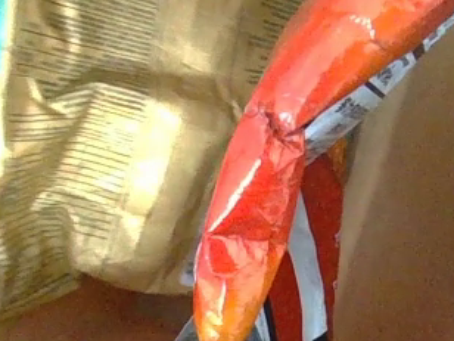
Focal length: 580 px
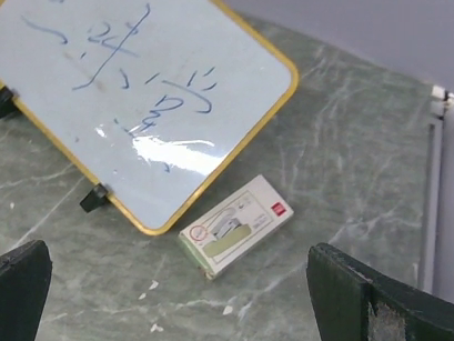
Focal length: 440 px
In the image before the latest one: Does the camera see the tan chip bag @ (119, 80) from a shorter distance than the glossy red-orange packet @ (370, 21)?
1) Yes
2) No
2)
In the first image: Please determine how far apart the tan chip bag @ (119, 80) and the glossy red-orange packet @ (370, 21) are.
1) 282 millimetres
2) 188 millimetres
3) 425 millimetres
2)
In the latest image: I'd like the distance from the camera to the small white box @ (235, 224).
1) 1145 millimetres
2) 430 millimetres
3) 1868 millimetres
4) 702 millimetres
2)
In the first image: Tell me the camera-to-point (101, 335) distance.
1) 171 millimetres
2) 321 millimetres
2)
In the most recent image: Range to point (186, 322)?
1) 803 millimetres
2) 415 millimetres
2)
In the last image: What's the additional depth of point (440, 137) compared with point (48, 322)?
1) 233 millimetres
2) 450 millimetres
1)
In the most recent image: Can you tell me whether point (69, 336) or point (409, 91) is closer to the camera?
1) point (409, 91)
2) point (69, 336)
2)
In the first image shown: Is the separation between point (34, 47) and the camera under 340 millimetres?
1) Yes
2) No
1)
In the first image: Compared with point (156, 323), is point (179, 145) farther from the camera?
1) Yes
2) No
2)
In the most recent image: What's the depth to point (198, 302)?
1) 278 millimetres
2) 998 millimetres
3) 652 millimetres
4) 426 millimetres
4)
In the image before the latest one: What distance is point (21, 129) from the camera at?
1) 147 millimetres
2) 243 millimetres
2)
